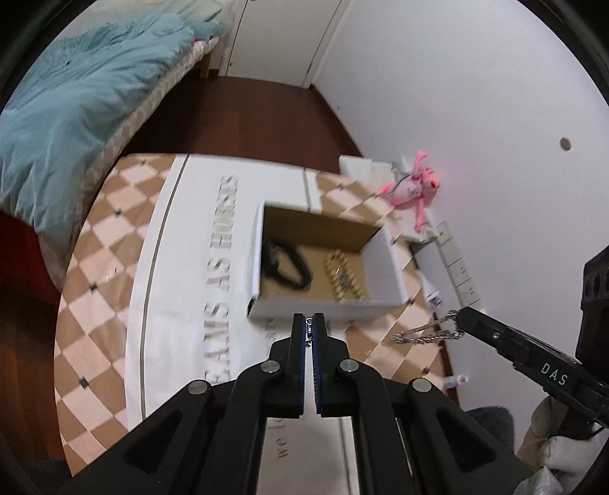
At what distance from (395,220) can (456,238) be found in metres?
0.51

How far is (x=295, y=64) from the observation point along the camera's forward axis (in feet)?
5.55

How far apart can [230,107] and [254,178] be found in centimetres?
137.6

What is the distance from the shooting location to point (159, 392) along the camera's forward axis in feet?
0.60

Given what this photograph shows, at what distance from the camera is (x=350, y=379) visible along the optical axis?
0.234 feet

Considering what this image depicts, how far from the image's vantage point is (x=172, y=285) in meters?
0.25

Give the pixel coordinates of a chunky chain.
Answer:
(430, 337)

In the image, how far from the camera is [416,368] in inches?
11.86

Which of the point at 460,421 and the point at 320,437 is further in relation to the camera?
the point at 320,437

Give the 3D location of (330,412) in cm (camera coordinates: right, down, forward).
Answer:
(0.8, 5.1, 6.6)

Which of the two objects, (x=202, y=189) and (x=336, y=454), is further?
(x=202, y=189)

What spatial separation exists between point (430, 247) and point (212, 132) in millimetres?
1281

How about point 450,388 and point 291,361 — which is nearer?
point 291,361

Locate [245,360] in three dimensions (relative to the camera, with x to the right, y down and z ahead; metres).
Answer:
(-0.067, 0.113, 0.237)

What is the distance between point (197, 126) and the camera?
3.628 feet

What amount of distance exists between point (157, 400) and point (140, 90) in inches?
25.71

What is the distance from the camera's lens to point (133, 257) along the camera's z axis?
244mm

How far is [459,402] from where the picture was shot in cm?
68.2
